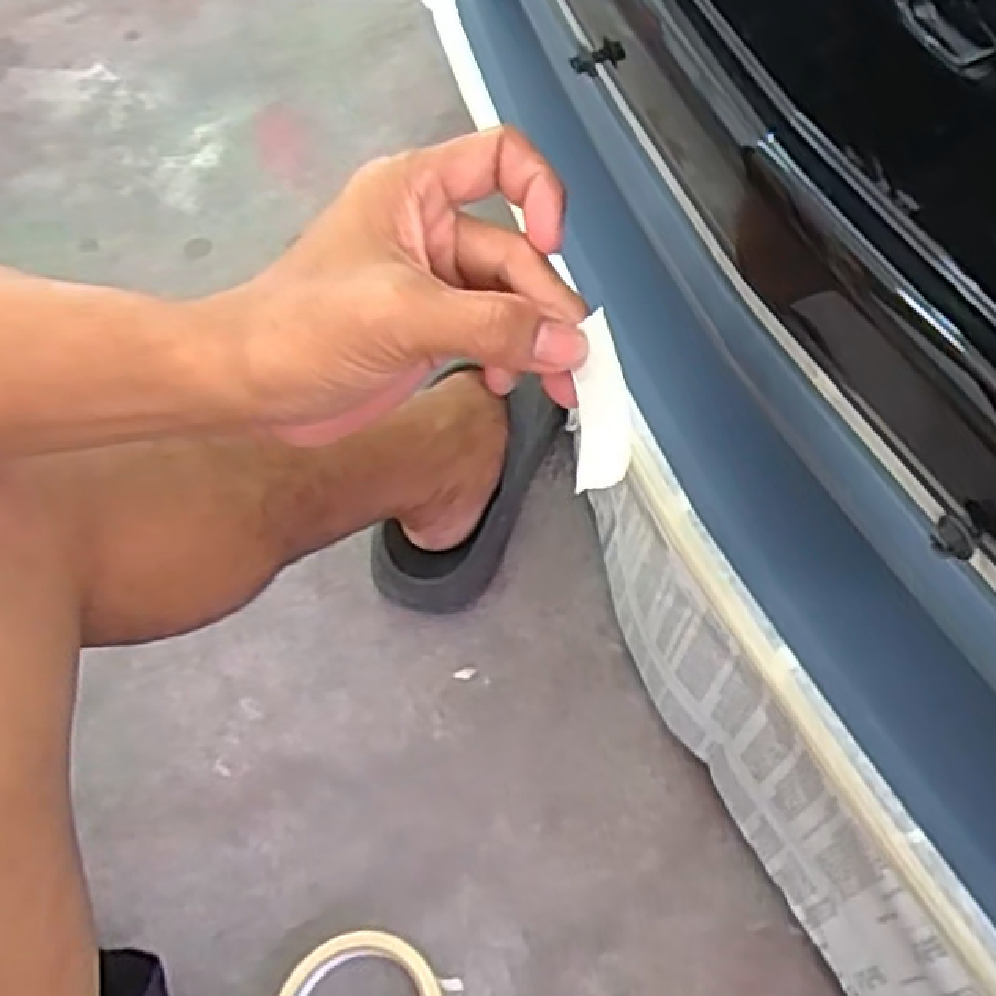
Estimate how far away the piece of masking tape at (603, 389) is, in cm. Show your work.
Edges: (600, 308), (606, 490)
Real size ≈ 5.6 cm
Size in pixels = sqrt((606 - 600)^2 + (490 - 308)^2) = 182 px
Focal length ≈ 1000 px
Distance = focal length * real size / size in pixels = 1000 * 5.6 / 182 = 30.8 cm
